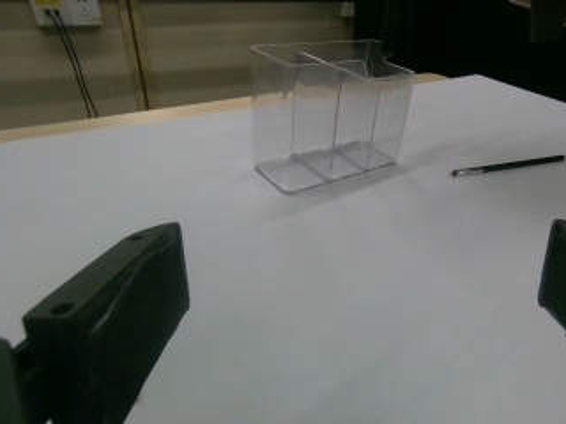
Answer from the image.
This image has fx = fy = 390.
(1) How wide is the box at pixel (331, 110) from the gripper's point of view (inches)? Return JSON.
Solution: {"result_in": 5.2}
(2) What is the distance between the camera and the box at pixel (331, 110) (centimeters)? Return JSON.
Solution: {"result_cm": 28.6}
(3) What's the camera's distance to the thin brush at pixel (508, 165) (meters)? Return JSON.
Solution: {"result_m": 0.377}
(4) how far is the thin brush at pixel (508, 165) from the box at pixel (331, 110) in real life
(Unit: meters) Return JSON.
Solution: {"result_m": 0.200}
